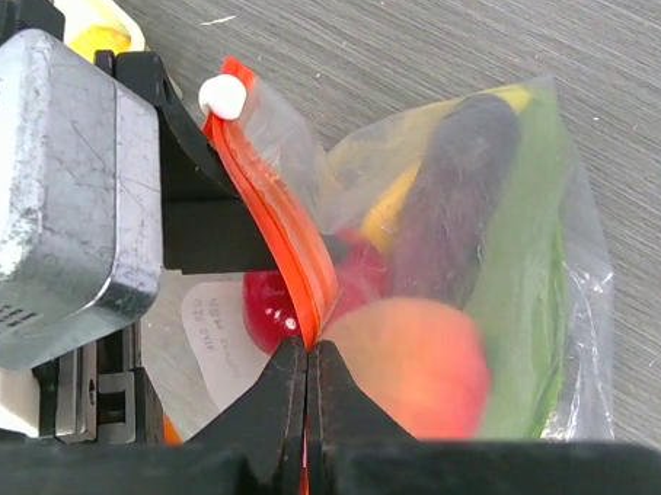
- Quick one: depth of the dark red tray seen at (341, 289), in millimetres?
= No dark red tray in this image.
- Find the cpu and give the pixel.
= Not visible.
- Where in the image do you see the zipper, and how far from the camera (in millimetres)?
= (272, 203), 156 millimeters
